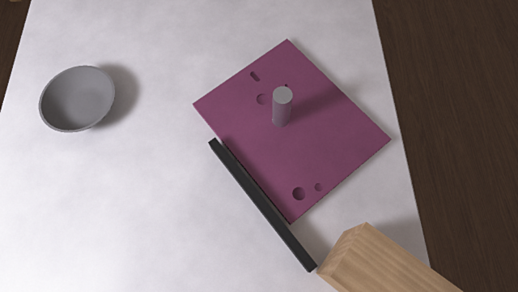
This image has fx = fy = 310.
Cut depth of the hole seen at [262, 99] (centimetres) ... 0.4
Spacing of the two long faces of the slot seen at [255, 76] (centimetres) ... 0.8
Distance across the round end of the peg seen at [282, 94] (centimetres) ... 2.1
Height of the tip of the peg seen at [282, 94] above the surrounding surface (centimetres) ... 6.0
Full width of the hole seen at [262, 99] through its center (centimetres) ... 1.6
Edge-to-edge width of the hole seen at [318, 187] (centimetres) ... 0.9
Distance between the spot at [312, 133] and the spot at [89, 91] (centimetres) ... 29.6
